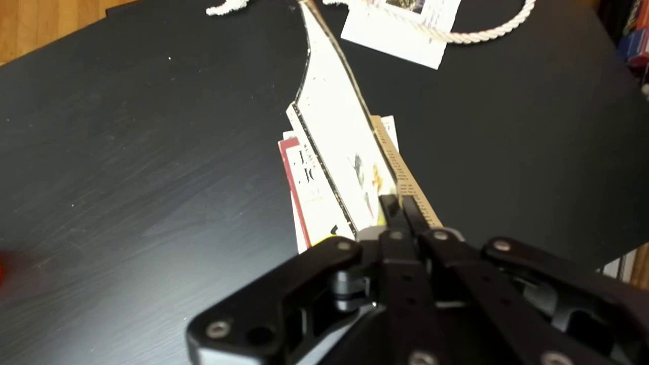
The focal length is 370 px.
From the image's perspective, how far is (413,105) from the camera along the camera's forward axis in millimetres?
462

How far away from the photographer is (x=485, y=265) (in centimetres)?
10.3

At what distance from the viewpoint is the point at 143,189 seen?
1.476 ft

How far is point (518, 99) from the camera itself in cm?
46.3

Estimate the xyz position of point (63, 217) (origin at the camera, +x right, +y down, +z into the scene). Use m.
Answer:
(-0.316, 0.040, 0.447)

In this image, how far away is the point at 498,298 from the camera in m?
0.089

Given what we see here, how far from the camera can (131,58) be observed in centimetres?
46.6

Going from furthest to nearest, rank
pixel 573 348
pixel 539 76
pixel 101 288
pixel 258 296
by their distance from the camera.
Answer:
pixel 539 76 > pixel 101 288 > pixel 258 296 > pixel 573 348

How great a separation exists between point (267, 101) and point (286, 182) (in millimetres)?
105

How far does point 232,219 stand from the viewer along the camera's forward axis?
0.446m

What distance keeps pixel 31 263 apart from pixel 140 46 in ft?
0.960

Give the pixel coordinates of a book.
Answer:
[339, 132]

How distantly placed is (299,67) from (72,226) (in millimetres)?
335

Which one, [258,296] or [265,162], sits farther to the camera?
[265,162]

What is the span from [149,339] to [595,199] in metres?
0.554

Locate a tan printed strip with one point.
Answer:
(405, 178)

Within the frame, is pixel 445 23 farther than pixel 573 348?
Yes

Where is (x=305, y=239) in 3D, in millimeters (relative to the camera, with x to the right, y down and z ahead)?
(-25, 65, 436)

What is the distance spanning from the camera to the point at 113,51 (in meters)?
0.466
